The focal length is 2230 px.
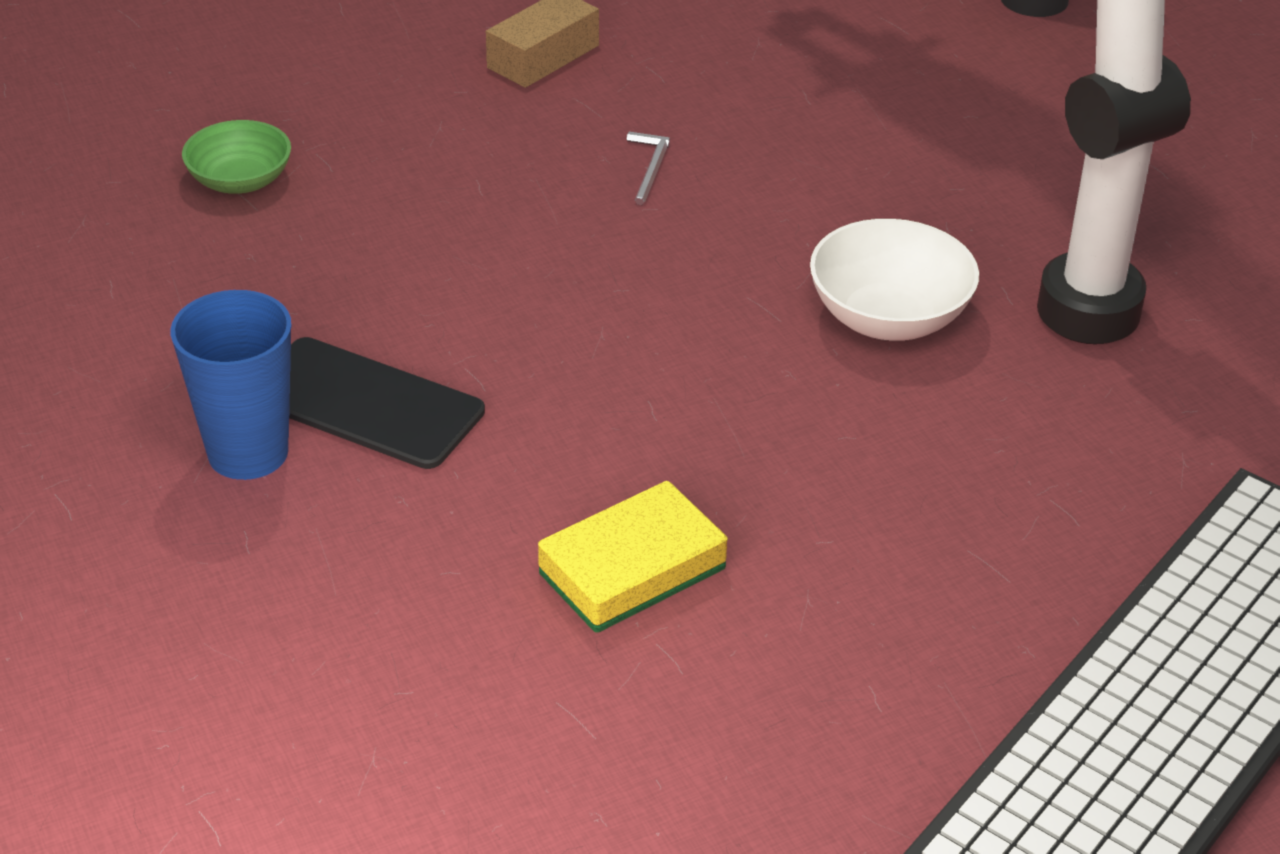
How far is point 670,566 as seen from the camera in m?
1.387

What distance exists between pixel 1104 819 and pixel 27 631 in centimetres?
65.7

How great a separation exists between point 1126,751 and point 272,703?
504 mm

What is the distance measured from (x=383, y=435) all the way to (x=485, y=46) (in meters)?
0.506

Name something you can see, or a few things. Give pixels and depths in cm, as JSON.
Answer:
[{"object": "cup", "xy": [242, 389], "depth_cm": 141.8}, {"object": "box", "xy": [542, 39], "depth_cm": 182.7}]

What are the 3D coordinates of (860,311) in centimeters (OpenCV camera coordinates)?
(15.4, -8.1, 155.7)

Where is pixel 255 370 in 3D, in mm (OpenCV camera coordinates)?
(-243, -36, 1410)

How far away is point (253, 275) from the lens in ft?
5.398

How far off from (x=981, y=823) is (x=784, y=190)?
636mm

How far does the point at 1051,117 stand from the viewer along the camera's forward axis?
1.819 m

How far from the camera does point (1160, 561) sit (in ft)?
4.647

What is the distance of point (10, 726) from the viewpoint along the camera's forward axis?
4.322 feet

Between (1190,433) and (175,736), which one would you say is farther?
(1190,433)

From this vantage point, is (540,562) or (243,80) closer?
(540,562)

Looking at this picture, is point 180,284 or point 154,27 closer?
point 180,284

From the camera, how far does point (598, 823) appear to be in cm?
127.0

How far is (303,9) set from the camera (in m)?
1.927

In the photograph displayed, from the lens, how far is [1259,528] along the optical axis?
1.435 meters
